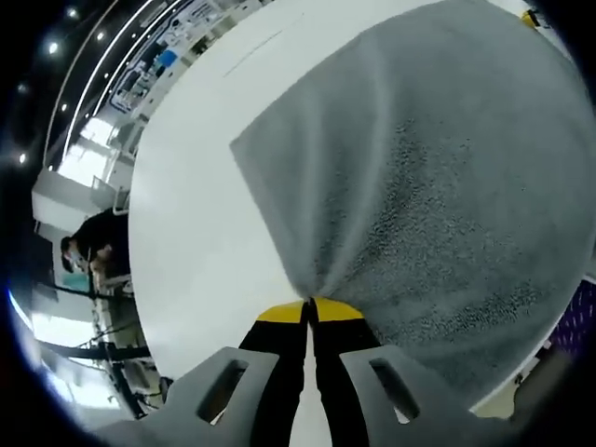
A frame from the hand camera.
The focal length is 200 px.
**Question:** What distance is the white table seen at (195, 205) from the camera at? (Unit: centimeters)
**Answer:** ~22.5 centimeters

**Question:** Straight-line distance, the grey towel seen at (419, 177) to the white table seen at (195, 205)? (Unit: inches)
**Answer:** ~9.6 inches

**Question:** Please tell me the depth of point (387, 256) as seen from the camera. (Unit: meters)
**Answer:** ~0.115 meters

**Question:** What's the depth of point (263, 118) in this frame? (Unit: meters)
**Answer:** ~0.204 meters

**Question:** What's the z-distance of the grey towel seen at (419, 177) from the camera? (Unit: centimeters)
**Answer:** ~11.4 centimeters

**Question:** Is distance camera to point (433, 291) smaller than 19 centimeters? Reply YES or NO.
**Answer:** YES

